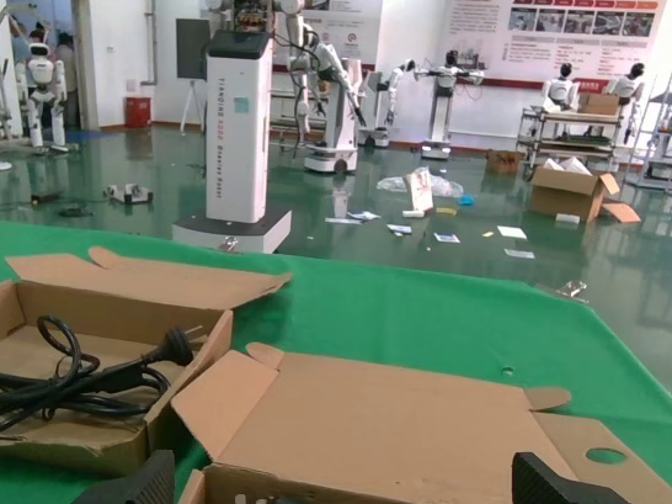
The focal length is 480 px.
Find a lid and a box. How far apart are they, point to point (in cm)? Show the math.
Lid: at (187, 285), depth ≈ 60.0 cm
Box: at (400, 451), depth ≈ 33.5 cm
Gap across the image ≈ 23.7 cm
Depth gap = 60.0 - 33.5 = 26.5 cm
Straight-line distance = √(gap across the image² + depth gap²) = √(23.7² + 26.5²) = 35.6 cm
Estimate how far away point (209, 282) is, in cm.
62.3
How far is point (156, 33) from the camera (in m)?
6.913
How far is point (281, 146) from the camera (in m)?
6.219
